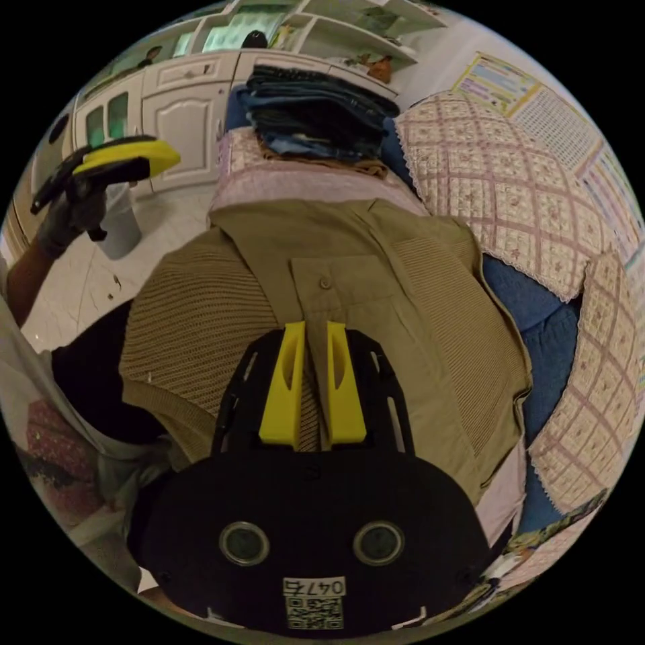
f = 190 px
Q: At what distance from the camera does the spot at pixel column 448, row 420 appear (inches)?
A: Close to 12.6 inches.
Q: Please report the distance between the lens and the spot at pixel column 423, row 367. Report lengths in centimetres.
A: It's roughly 34.0 centimetres from the lens.
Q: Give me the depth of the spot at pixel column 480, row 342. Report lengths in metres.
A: Looks like 0.439 metres.
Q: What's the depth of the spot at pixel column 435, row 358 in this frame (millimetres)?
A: Looks like 362 millimetres.
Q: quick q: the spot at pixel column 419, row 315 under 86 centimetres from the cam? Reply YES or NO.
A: YES
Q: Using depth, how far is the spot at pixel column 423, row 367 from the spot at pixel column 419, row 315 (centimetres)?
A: roughly 11.6 centimetres
